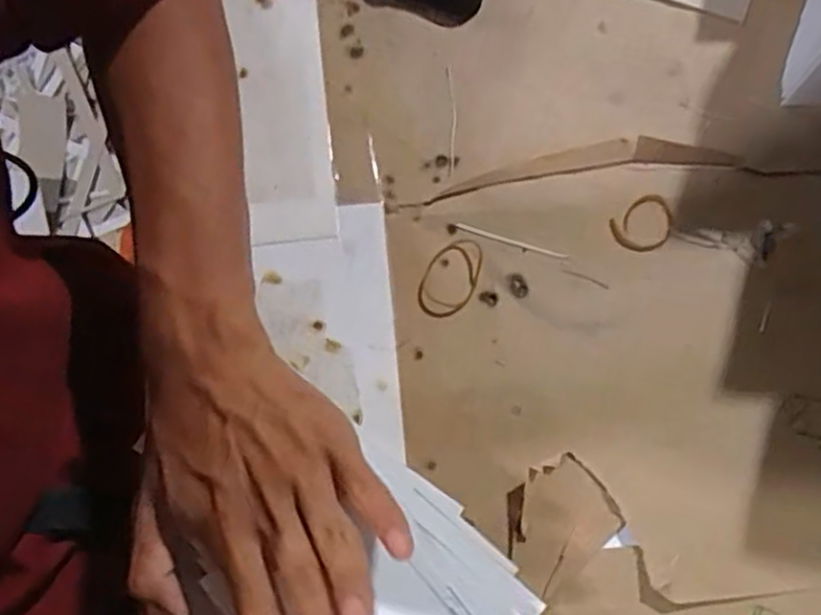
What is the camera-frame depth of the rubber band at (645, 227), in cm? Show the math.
Edge pixels: (608, 223), (673, 223)
True size parallel to the image plane: about 3.8 cm
Size in the image = 673 - 608 = 65 px
Focal length: about 730 px
Distance from the camera = focal length * true size / size in the image = 730 * 3.8 / 65 = 42.7 cm
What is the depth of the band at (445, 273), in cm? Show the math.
Edge pixels: (471, 240), (432, 318)
True size parallel to the image plane: about 5.0 cm
Size in the image = sqrt((471 - 432)^2 + (318 - 240)^2) = 87 px
Distance from the camera = focal length * true size / size in the image = 730 * 5.0 / 87 = 42.0 cm
